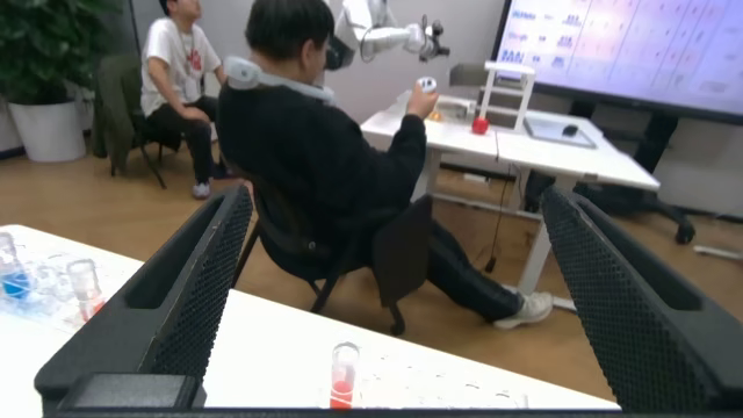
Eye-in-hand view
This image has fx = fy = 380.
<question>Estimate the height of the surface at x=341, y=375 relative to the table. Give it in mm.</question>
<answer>92 mm.</answer>
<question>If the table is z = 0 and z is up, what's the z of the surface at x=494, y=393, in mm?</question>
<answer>69 mm.</answer>
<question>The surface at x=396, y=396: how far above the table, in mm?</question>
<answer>20 mm.</answer>
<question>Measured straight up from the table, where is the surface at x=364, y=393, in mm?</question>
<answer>21 mm.</answer>
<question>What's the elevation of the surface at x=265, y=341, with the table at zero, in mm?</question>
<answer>0 mm.</answer>
